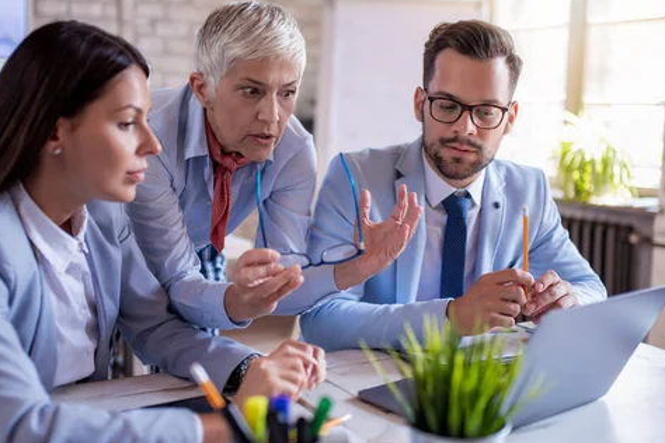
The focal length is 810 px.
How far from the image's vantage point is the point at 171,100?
1.90 meters

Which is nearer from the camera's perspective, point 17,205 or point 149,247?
point 17,205

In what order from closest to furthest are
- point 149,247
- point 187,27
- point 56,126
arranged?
point 56,126 < point 149,247 < point 187,27

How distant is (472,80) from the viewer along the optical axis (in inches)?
69.2

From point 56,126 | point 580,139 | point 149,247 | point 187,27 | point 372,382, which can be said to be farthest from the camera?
point 187,27

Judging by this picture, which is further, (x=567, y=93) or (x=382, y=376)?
(x=567, y=93)

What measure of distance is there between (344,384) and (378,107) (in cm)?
291

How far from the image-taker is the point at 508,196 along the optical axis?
6.33 ft

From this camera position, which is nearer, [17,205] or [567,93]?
[17,205]

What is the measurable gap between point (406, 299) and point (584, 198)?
6.80 feet

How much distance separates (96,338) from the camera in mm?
1348

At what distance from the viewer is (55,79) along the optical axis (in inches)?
43.4

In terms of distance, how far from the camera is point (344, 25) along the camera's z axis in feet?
13.1

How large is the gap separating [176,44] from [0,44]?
36.6 inches

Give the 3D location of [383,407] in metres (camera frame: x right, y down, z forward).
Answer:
(0.08, 0.28, 1.21)

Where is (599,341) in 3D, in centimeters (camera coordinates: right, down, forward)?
(37, 17, 115)

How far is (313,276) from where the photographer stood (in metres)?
1.60

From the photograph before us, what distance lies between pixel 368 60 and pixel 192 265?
2.61 metres

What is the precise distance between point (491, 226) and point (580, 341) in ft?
2.57

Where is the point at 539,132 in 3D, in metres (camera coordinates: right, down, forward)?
(1.06, -0.46, 4.23)

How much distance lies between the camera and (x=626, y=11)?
3799 millimetres

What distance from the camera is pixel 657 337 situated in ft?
10.4

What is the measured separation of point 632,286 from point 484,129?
81.1 inches
